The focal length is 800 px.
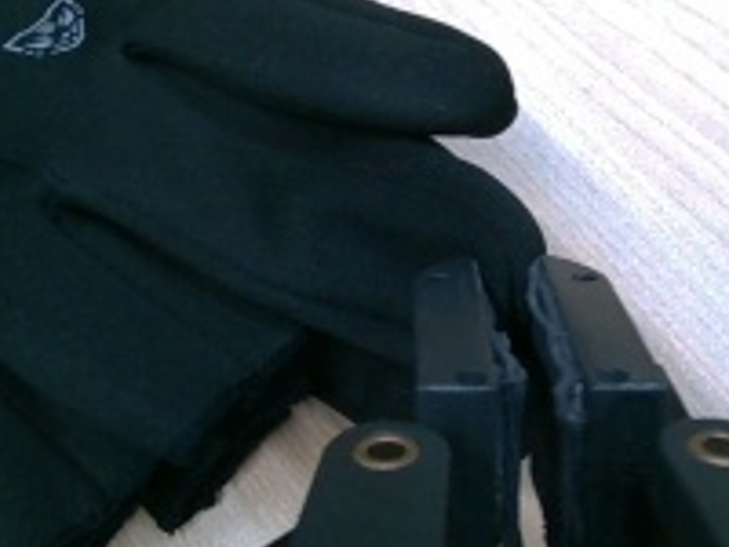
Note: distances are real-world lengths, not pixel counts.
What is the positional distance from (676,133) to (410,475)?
0.103m

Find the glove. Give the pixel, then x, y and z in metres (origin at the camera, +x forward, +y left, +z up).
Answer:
[27, 195], at (0.138, 0.056, 0.013)

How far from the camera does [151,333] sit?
0.379 feet

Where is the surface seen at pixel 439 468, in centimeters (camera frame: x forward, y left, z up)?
(6.7, -0.7, -1.7)

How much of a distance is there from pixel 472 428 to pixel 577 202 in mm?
77

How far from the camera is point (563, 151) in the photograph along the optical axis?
146 mm

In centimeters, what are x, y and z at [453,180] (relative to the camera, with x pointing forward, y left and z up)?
(12.3, -1.4, 1.5)

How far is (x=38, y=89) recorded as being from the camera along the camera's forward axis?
15.0cm

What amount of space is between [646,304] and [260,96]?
75mm

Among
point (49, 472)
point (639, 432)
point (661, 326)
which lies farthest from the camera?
point (661, 326)

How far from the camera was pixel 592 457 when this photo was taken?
0.074 m

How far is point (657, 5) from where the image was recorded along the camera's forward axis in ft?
0.504

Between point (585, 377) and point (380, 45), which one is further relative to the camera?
point (380, 45)

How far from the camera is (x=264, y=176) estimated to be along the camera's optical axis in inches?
5.12

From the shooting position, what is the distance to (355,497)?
2.54 inches

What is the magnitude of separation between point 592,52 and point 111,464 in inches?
4.46

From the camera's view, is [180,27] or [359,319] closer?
[359,319]

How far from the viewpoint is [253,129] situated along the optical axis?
0.138 metres
